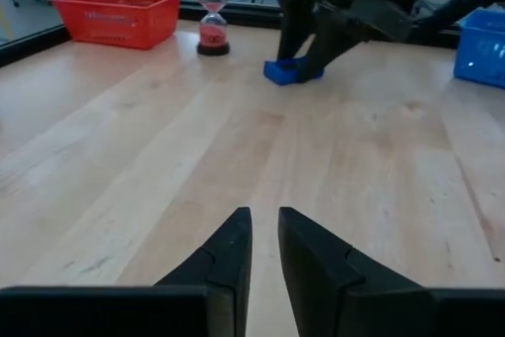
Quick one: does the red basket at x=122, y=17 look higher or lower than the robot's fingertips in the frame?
Higher

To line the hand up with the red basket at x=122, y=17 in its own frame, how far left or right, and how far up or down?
Left 0.155 m and up 0.090 m

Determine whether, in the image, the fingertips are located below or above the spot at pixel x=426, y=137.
Below

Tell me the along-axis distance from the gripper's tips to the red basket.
Approx. 0.362 m

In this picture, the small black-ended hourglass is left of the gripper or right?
Left

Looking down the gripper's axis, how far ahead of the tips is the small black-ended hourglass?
Approx. 0.351 m

